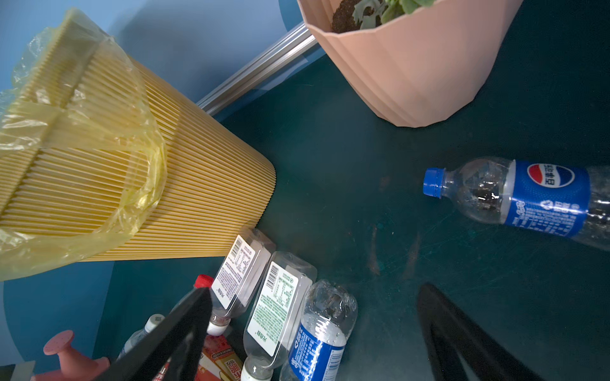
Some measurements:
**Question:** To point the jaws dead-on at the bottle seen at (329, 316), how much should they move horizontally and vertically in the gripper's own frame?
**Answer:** Right: 2.6 cm and down: 14.8 cm.

